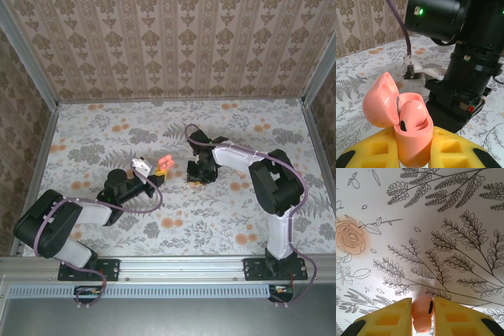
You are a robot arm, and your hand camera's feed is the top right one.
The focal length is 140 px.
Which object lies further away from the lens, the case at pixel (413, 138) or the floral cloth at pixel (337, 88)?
the floral cloth

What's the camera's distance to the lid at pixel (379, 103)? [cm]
about 5.9 cm

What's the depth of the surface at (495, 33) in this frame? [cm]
about 15.0 cm

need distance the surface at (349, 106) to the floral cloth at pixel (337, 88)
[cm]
about 8.3 cm

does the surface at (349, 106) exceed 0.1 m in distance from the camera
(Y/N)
Y

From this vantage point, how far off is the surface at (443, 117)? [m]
about 0.186 m

